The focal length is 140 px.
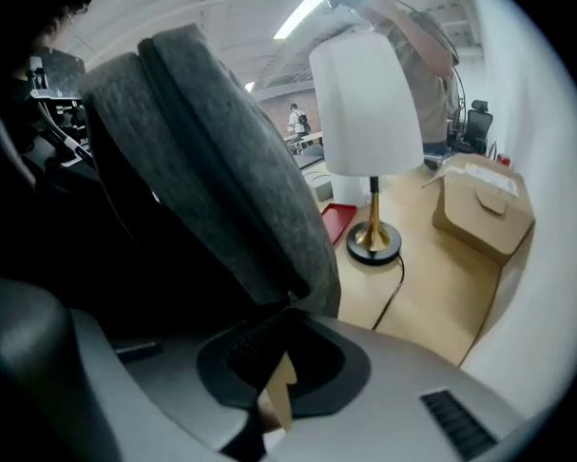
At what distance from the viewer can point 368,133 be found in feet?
0.443

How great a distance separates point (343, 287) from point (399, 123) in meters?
0.290

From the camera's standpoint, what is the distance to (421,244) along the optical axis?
0.262 meters

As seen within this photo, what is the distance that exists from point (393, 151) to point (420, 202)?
14.29 inches

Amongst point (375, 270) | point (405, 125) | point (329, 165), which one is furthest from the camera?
point (375, 270)

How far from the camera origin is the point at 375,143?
0.451 ft

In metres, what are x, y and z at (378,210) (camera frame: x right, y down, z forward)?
(0.181, -0.042, 0.259)

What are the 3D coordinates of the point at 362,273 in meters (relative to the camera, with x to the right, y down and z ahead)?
(0.159, 0.091, 0.281)

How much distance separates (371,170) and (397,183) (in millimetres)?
457

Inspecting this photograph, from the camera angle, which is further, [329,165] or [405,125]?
[329,165]

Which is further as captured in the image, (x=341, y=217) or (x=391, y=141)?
(x=341, y=217)

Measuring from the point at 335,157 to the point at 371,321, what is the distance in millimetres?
274

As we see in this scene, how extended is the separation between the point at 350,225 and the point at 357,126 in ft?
0.998

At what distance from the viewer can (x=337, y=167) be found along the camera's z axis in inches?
7.28

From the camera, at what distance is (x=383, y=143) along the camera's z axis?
0.439 feet

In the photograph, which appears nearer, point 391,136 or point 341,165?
point 391,136

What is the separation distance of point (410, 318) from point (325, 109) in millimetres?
347

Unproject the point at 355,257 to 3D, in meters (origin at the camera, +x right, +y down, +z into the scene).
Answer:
(0.153, 0.060, 0.309)

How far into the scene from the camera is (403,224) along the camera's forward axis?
0.323 m

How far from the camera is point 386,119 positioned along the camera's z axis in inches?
4.67

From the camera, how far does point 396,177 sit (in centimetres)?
49.5

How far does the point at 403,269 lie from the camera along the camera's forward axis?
0.803ft

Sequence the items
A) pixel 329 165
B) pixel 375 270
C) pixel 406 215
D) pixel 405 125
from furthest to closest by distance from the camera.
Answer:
pixel 406 215
pixel 375 270
pixel 329 165
pixel 405 125
